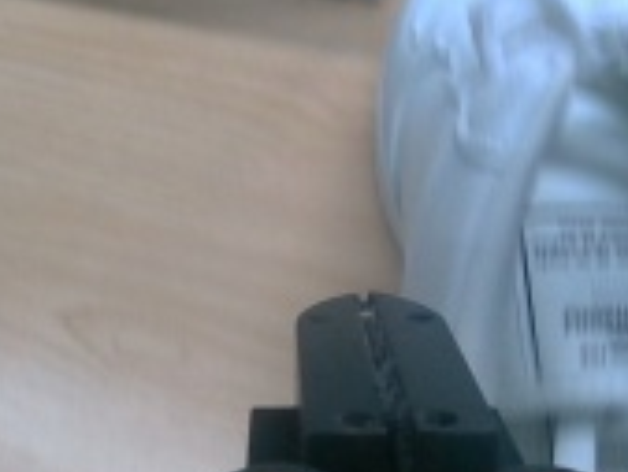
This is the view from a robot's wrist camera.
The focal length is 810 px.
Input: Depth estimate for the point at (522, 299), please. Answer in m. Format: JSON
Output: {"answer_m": 0.180}
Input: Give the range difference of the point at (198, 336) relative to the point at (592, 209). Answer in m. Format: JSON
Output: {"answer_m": 0.059}
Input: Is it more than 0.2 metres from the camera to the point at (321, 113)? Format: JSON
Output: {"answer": true}
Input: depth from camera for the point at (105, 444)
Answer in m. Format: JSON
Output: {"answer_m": 0.223}
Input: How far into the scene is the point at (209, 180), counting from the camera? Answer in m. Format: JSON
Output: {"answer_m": 0.294}
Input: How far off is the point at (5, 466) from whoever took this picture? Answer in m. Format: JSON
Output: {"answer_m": 0.220}
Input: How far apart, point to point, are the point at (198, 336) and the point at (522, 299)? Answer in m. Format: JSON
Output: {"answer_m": 0.107}
